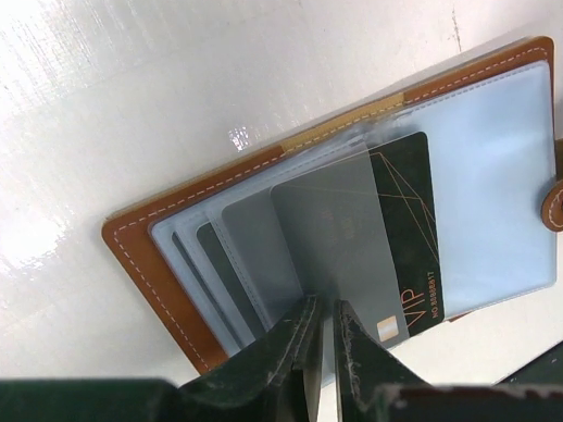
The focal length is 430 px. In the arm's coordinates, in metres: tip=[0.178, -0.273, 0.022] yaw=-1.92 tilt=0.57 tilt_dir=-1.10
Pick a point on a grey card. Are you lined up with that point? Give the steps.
Grey card: at (317, 237)
Spot straight below the gripper: (323, 301)
Gap right in the image ≈ -0.002 m
Gap up in the image ≈ 0.026 m
Image right, in the arm's axes = (cos(yaw), sin(yaw)) = (cos(-1.92), sin(-1.92)) = (-0.342, -0.940)
Image up, in the arm's axes = (-sin(yaw), cos(yaw)) = (0.940, -0.342)
Move = gap right · image right + gap up · image up = -0.002 · (-0.342, -0.940) + 0.026 · (0.940, -0.342) = (0.025, -0.007) m
New position = tip + move = (0.178, -0.273) + (0.025, -0.007) = (0.203, -0.280) m
Distance to move = √(0.025² + (-0.007)²) = 0.026 m
Lined up (within 0.02 m)? 0.026 ≥ 0.02, so no
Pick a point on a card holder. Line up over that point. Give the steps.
Card holder: at (497, 166)
Spot straight below the gripper: (323, 301)
Gap right in the image ≈ 0.064 m
Gap up in the image ≈ 0.043 m
Image right, in the arm's axes = (cos(yaw), sin(yaw)) = (cos(-1.92), sin(-1.92)) = (-0.342, -0.940)
Image up, in the arm's axes = (-sin(yaw), cos(yaw)) = (0.940, -0.342)
Move = gap right · image right + gap up · image up = 0.064 · (-0.342, -0.940) + 0.043 · (0.940, -0.342) = (0.019, -0.075) m
New position = tip + move = (0.178, -0.273) + (0.019, -0.075) = (0.197, -0.348) m
Distance to move = √(0.019² + (-0.075)²) = 0.077 m
Lined up before moving (within 0.02 m)? 0.077 ≥ 0.02, so no
